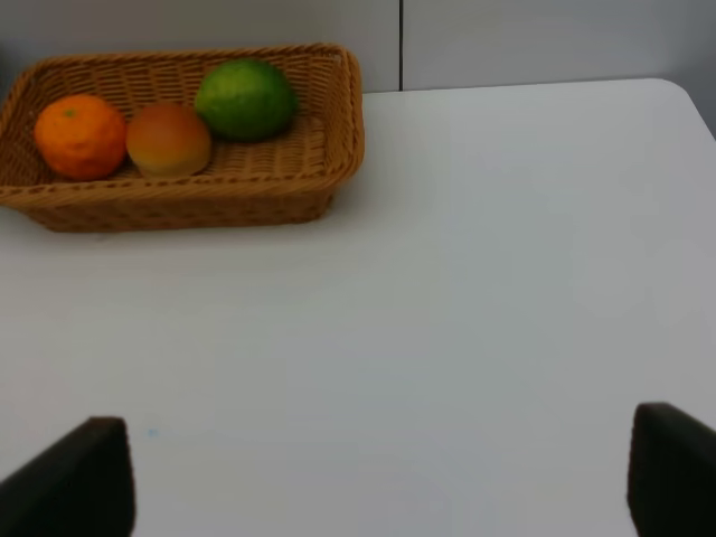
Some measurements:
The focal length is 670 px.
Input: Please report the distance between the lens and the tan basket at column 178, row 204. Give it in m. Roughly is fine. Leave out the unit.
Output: 0.50
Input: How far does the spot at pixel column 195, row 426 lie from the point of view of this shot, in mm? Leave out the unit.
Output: 425
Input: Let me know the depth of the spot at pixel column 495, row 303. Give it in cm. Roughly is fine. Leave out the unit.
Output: 48
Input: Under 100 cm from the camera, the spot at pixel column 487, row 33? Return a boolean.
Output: true
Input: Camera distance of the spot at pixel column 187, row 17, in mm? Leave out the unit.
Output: 598
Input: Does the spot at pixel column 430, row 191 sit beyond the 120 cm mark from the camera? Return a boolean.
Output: false
